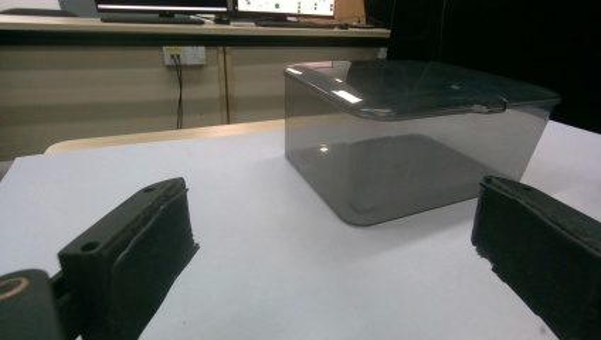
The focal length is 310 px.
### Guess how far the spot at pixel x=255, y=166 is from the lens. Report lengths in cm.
Depth: 34.2 cm.

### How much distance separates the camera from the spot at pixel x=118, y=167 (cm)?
Around 32.5 cm.

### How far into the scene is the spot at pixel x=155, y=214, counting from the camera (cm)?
The spot at pixel x=155, y=214 sits about 7.3 cm away.

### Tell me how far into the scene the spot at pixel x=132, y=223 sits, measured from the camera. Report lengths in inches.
Around 2.6 in.

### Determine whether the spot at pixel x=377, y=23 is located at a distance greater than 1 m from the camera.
Yep.

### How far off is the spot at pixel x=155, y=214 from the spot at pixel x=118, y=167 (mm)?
approx 298 mm

